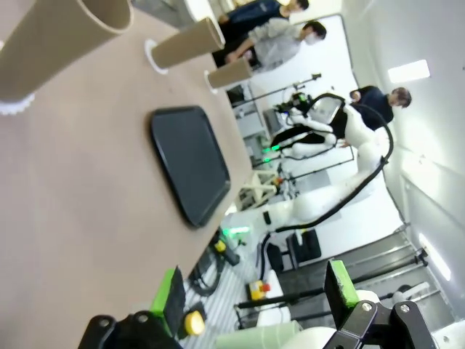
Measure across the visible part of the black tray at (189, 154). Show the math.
True span ≈ 26.2 cm
Edge pixels: (171, 108), (212, 213)
Apparent span = √((212 − 171)² + (213 − 108)²) = 113 px
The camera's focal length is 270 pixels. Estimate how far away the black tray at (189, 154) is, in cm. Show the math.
Distance = focal length × true span / apparent span = 270 × 26.2 / 113 = 62.6 cm
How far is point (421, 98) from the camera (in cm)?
267.4
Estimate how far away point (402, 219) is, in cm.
338.8
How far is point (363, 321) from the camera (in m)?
0.081
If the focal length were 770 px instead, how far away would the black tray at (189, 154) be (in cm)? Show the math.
Distance = focal length × true span / apparent span = 770 × 26.2 / 113 = 178.5 cm
